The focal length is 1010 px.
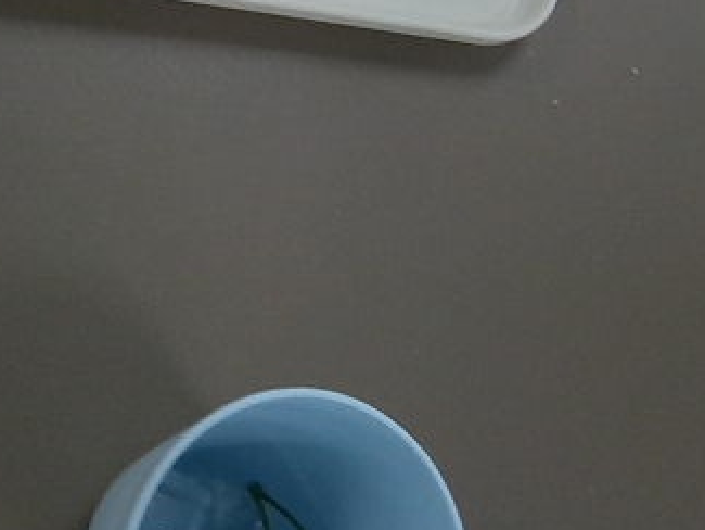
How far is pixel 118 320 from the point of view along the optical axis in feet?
0.931

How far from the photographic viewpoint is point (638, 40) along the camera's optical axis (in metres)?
0.384

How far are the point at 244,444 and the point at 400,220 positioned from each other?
93 mm

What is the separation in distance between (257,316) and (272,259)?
1.8 cm

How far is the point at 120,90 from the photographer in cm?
29.6

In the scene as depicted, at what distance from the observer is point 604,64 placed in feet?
1.228

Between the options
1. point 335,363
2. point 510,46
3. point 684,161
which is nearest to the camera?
point 335,363

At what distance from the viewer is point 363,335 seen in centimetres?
31.5

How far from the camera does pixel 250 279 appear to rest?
0.302m

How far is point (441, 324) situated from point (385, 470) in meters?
0.078

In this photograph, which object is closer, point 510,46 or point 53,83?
point 53,83

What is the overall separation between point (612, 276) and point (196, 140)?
15.4cm

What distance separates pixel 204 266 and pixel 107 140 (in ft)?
0.154

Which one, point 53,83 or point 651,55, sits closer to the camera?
point 53,83

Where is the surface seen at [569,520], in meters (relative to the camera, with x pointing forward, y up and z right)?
(0.332, -0.080, 0.068)

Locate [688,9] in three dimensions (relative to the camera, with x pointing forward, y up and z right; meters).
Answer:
(0.398, 0.100, 0.131)

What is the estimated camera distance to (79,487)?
0.271 meters

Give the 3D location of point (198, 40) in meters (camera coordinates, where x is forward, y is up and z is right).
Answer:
(0.309, 0.070, -0.048)

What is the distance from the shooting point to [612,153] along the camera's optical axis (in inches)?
14.51

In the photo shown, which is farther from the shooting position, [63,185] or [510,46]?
[510,46]

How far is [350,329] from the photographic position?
12.32 inches

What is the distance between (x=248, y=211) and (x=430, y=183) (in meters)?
0.065

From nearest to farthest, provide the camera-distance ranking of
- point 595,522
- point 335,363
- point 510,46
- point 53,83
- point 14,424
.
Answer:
point 14,424, point 53,83, point 335,363, point 595,522, point 510,46
